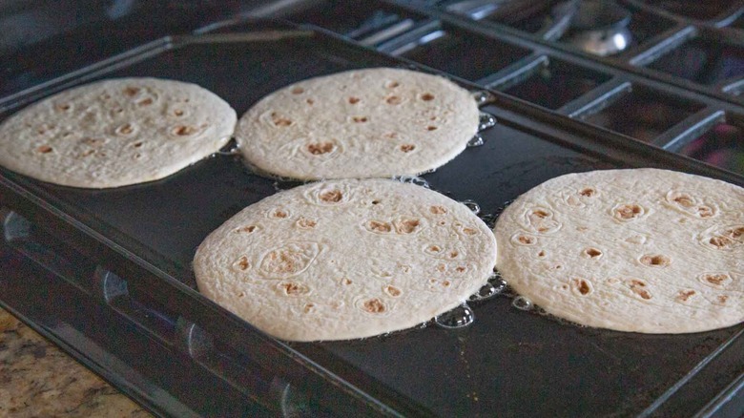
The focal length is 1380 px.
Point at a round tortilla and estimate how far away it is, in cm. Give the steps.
Location: (345, 260)
Edge pixels: (196, 271), (494, 248)
Apparent size = sqrt((494 - 196)**2 + (271 - 248)**2) = 299 px
True size ~ 16.3 cm
Depth = focal length * true size / apparent size = 1380 * 16.3 / 299 = 75.2 cm
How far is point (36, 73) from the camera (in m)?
0.96
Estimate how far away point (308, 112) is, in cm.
90.4
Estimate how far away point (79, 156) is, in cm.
86.3
